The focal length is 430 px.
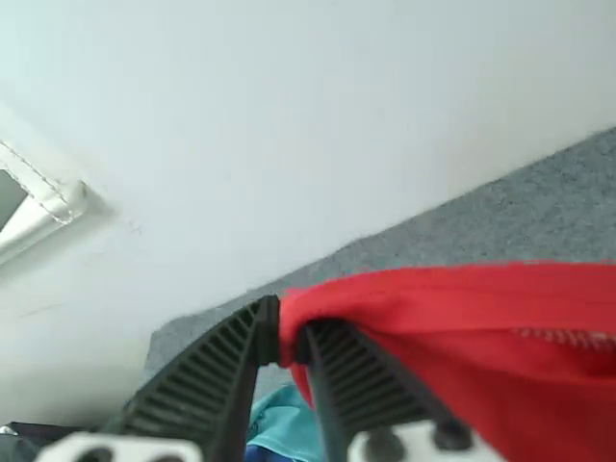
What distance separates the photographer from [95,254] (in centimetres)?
61.6

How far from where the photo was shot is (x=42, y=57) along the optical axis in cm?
44.8

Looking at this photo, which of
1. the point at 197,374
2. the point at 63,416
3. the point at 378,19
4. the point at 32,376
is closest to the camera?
the point at 197,374

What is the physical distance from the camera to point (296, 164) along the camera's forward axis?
53.8 centimetres

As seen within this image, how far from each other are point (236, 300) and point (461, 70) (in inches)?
17.35

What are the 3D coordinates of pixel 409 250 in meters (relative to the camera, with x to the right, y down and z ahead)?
(0.130, 0.024, 0.548)

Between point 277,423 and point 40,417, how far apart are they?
0.733m

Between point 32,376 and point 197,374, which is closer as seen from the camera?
point 197,374

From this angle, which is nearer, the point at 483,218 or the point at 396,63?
the point at 396,63

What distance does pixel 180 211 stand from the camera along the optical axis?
0.575m

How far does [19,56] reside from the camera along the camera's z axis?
444 mm

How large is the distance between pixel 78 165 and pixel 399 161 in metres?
0.390

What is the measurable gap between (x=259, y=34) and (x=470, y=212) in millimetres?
322

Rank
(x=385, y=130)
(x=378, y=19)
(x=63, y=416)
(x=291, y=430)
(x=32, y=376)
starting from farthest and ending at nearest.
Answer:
(x=63, y=416)
(x=32, y=376)
(x=385, y=130)
(x=378, y=19)
(x=291, y=430)

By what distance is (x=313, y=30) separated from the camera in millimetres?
449

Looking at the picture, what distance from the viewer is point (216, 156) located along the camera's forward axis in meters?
0.526

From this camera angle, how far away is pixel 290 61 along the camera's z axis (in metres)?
0.464

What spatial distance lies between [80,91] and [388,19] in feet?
1.100

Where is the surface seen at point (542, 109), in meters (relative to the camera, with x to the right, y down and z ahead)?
(0.274, -0.142, 0.506)

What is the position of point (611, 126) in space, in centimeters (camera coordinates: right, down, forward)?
(36.5, -12.6, 52.0)

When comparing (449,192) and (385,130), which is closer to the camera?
(385,130)

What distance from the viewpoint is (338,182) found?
55.8cm

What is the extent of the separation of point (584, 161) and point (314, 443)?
431mm
